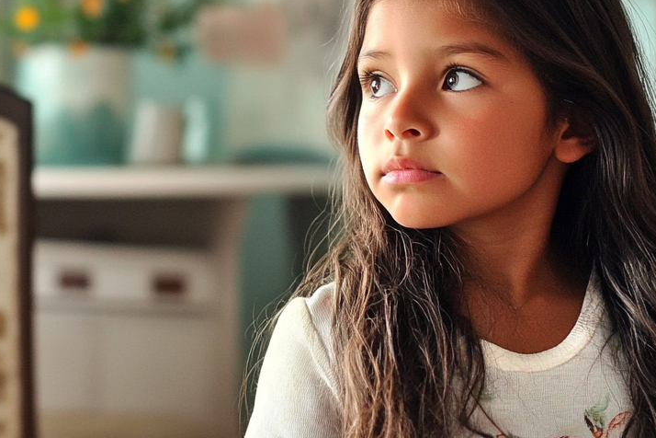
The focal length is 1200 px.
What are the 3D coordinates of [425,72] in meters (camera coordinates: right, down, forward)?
(0.07, -0.10, 0.83)

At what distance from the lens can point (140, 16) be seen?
2495 mm

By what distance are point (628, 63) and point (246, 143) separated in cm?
202

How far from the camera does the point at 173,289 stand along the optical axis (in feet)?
7.20

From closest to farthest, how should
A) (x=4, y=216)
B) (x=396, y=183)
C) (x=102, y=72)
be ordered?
(x=396, y=183) < (x=4, y=216) < (x=102, y=72)

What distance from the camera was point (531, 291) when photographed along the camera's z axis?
3.02 feet

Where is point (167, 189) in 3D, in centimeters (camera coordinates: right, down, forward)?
(-29, -5, 213)

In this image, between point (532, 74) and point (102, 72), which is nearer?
point (532, 74)

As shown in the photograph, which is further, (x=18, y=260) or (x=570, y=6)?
(x=18, y=260)

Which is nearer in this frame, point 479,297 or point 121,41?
point 479,297

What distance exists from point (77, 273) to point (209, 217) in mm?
276

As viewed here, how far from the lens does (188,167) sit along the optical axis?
91.7 inches

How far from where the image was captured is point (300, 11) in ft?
9.06

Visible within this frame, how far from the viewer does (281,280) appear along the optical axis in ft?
9.26

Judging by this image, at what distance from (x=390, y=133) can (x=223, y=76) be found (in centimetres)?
209

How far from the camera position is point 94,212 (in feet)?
8.02

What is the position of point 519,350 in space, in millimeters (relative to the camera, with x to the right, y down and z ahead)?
(138, 94, 887)

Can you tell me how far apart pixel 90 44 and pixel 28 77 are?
0.15 metres

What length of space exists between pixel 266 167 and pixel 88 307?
451 mm

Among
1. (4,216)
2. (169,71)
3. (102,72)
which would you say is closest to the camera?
(4,216)

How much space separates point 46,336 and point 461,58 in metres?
1.60

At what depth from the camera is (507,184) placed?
2.79 ft

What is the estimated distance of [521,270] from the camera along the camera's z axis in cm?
92
